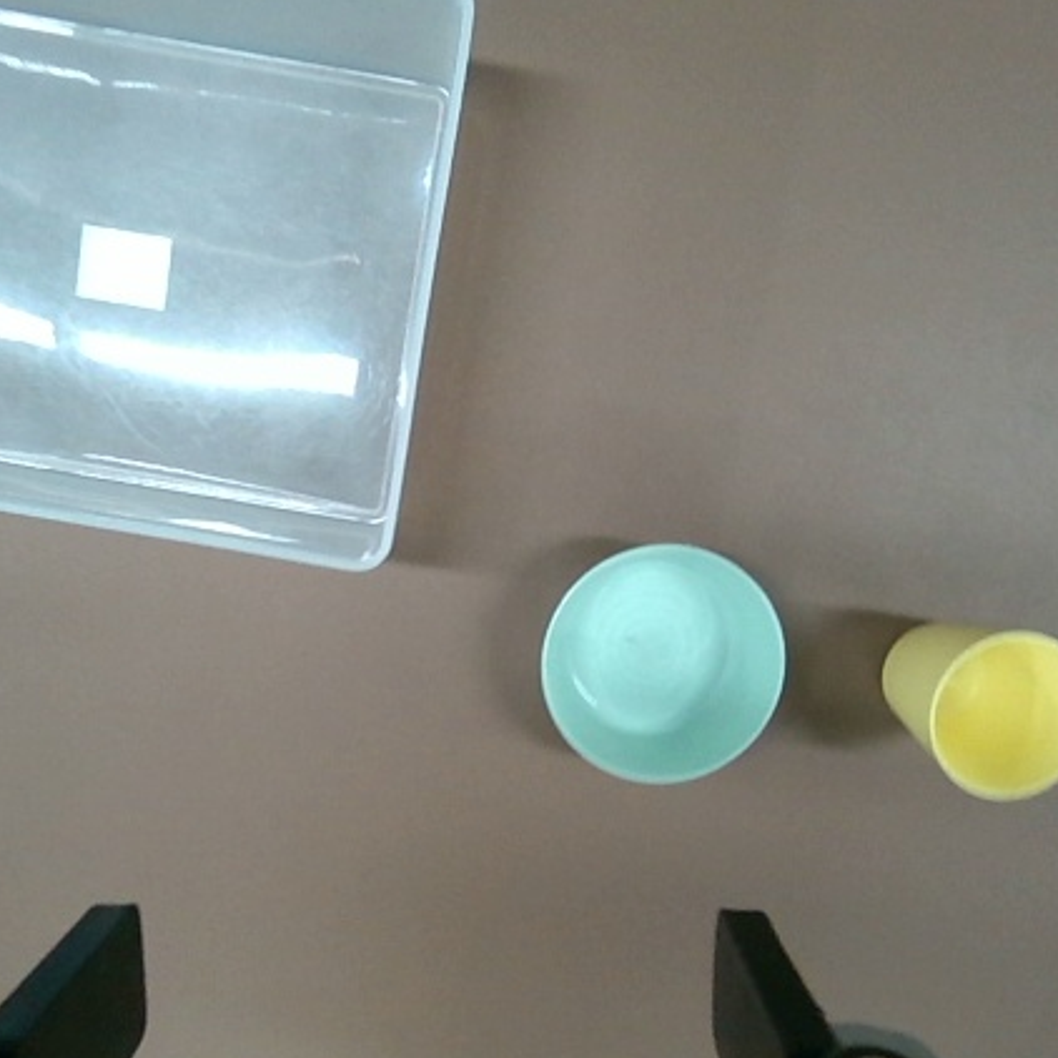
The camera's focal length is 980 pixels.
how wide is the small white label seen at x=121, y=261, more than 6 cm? No
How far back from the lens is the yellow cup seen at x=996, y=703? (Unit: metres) Close to 0.494 m.
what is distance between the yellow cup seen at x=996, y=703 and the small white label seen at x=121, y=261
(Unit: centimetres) Best guess: 49.5 cm.
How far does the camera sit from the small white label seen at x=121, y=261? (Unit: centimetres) Its depth is about 48.2 cm.
